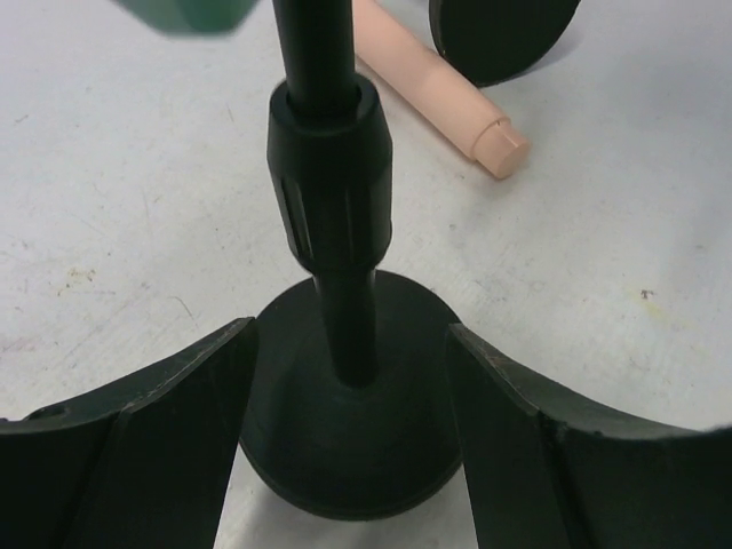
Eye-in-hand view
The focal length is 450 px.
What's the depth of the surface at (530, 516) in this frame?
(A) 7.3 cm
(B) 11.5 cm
A

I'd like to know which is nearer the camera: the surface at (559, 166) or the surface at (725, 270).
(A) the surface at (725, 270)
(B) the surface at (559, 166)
A

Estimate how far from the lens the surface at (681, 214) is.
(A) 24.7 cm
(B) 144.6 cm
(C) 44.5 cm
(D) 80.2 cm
A

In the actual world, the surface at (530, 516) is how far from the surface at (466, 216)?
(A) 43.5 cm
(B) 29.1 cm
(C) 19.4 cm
C

